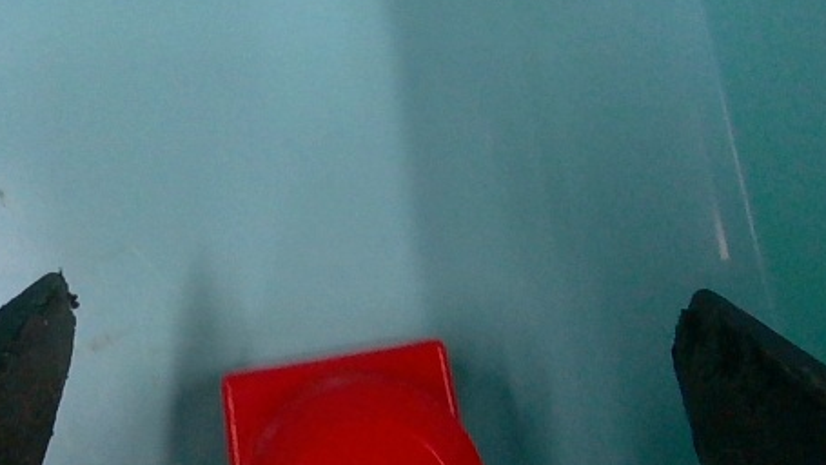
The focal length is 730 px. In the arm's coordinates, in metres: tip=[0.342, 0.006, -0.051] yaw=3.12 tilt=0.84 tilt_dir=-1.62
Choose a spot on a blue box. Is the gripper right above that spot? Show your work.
Blue box: pixel (264, 88)
Where the gripper would land: (353, 321)
Gap right in the image: about -0.018 m
Gap up in the image: about 0.045 m
Image right, in the arm's axes = (cos(yaw), sin(yaw)) = (cos(3.12), sin(3.12)) = (-1.000, 0.022)
Image up, in the arm's axes = (-sin(yaw), cos(yaw)) = (-0.022, -1.000)
Move = gap right * image right + gap up * image up = -0.018 * (-1.000, 0.022) + 0.045 * (-0.022, -1.000) = (0.017, -0.045) m
Goal = tip + move = (0.342, 0.006) + (0.017, -0.045) = (0.359, -0.039) m
Length of the move = sqrt(0.017^2 + (-0.045)^2) = 0.048 m
Lined up (within 0.02 m)? 0.048 >= 0.02, so no
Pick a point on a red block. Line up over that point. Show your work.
Red block: pixel (353, 458)
Where the gripper would land: (353, 321)
Gap right in the image: about -0.002 m
Gap up in the image: about -0.021 m
Image right, in the arm's axes = (cos(yaw), sin(yaw)) = (cos(3.12), sin(3.12)) = (-1.000, 0.022)
Image up, in the arm's axes = (-sin(yaw), cos(yaw)) = (-0.022, -1.000)
Move = gap right * image right + gap up * image up = -0.002 * (-1.000, 0.022) + (-0.021) * (-0.022, -1.000) = (0.002, 0.021) m
Goal = tip + move = (0.342, 0.006) + (0.002, 0.021) = (0.344, 0.027) m
Length of the move = sqrt(0.002^2 + 0.021^2) = 0.021 m
Lined up before the move (within 0.02 m)? 0.021 >= 0.02, so no
